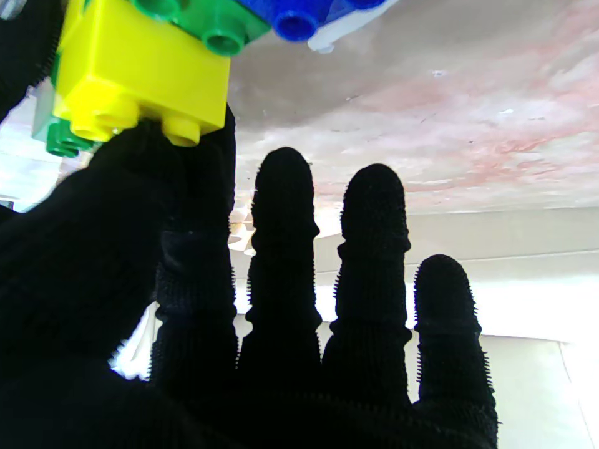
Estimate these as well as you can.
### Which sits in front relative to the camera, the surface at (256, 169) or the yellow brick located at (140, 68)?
yellow brick located at (140, 68)

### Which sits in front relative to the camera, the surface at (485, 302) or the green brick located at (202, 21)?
green brick located at (202, 21)

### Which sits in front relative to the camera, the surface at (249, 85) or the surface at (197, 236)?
surface at (197, 236)

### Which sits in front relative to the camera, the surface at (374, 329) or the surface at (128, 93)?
surface at (128, 93)

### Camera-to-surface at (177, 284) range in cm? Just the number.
12

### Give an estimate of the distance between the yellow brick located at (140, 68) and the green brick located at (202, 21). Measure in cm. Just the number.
2

